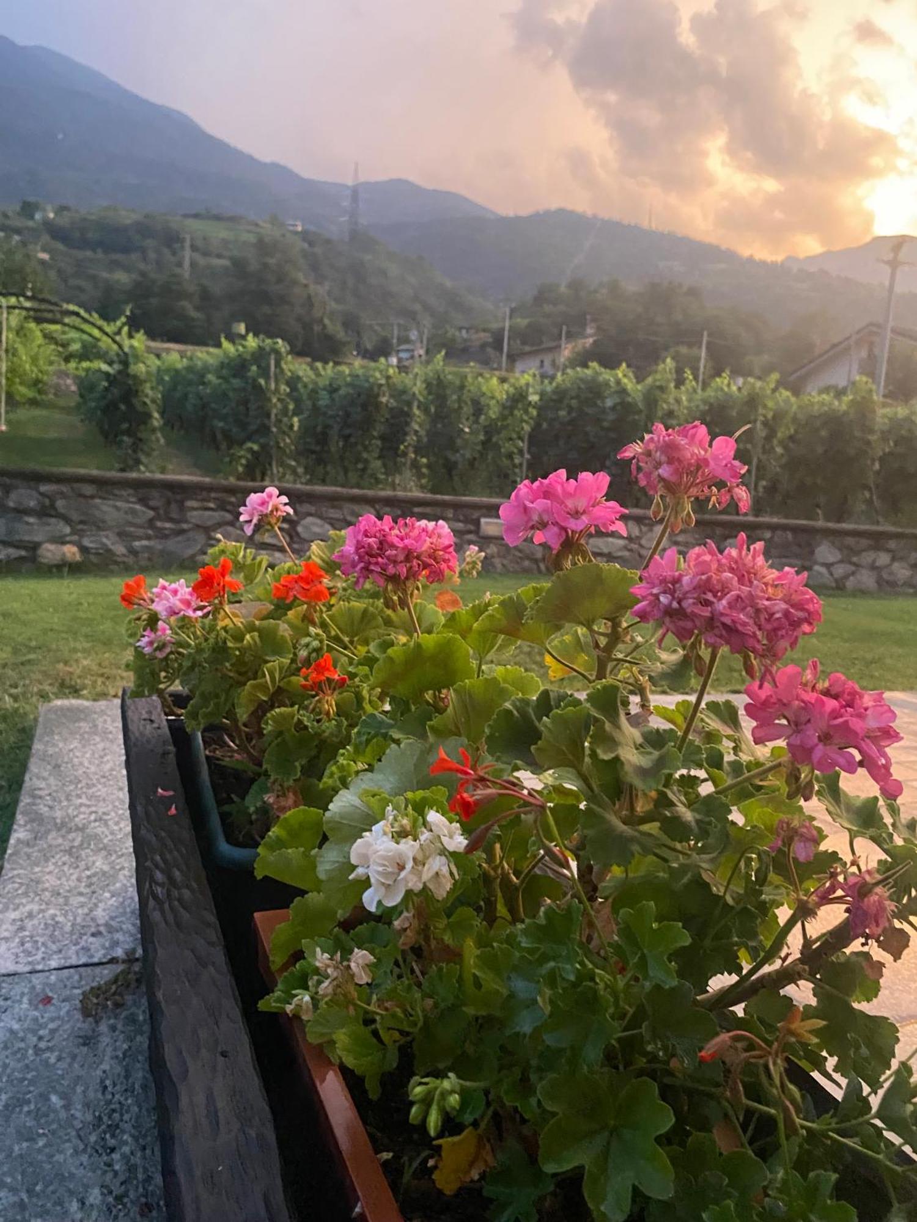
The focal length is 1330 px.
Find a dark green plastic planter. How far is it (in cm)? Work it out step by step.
Pixel: (213, 815)
Edges: (188, 734), (232, 869)
Span in the image = sqrt((232 - 188)**2 + (869 - 734)**2) = 142 px
Physical span ~ 12.9 cm
Depth = focal length * physical span / span in the image = 1330 * 12.9 / 142 = 120.8 cm
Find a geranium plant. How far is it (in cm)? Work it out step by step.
Pixel: (286, 652)
Edges: (213, 773), (385, 520)
Span in the image = sqrt((385 - 213)**2 + (773 - 520)**2) = 306 px
Physical span ~ 29.2 cm
Depth = focal length * physical span / span in the image = 1330 * 29.2 / 306 = 126.9 cm
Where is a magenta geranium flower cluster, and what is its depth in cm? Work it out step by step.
Pixel: (729, 600)
Edges: (636, 585), (819, 617)
Span in the image = sqrt((819 - 636)**2 + (617 - 585)**2) = 186 px
Physical span ~ 10.9 cm
Depth = focal length * physical span / span in the image = 1330 * 10.9 / 186 = 77.9 cm
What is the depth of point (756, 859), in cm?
86.8
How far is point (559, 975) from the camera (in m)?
0.750
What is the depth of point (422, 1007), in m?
0.837
